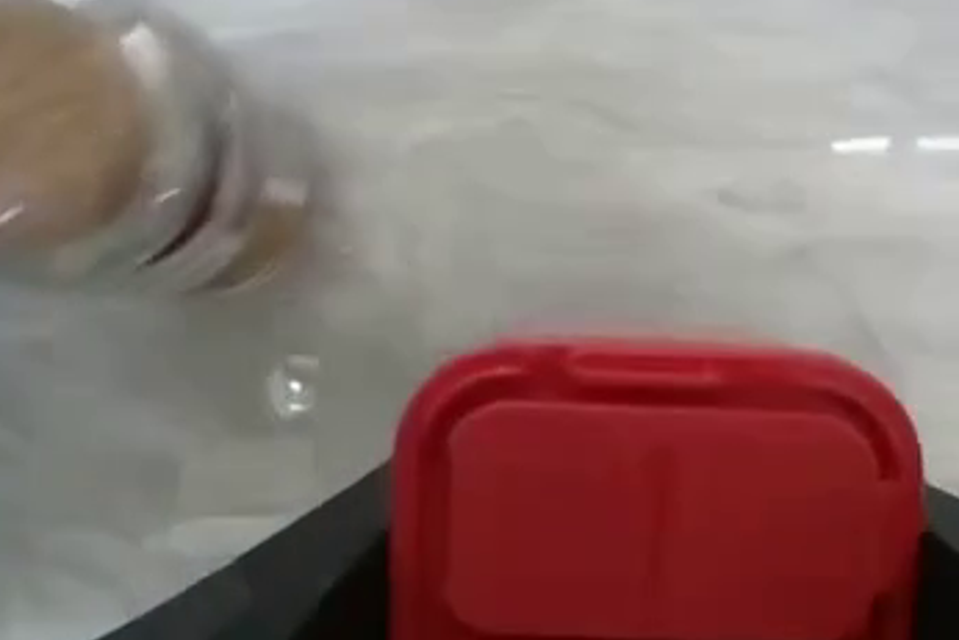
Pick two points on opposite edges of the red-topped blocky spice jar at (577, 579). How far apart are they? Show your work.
Actual size ≈ 4.5 cm
Endpoints: (392, 579), (916, 579)
Size in the image = 916 - 392 = 524 px
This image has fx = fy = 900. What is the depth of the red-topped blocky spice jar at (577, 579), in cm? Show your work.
Distance = focal length · actual size / size in the image = 900 · 4.5 / 524 = 7.7 cm
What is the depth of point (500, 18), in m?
0.161
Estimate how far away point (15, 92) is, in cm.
10.5
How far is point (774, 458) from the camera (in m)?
0.076
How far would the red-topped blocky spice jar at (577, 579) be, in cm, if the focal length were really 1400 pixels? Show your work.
Distance = focal length · actual size / size in the image = 1400 · 4.5 / 524 = 12.0 cm
